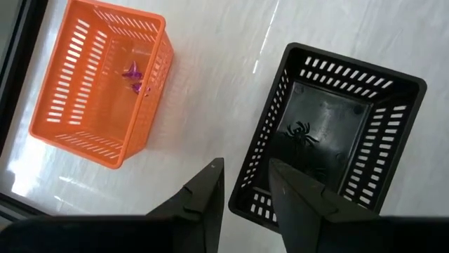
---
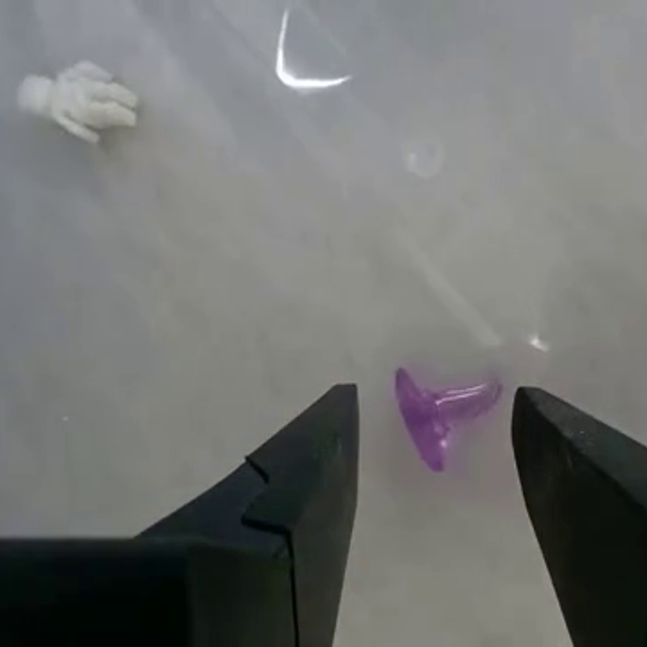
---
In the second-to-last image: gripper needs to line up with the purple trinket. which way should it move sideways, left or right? Left
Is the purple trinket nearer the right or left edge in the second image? Right
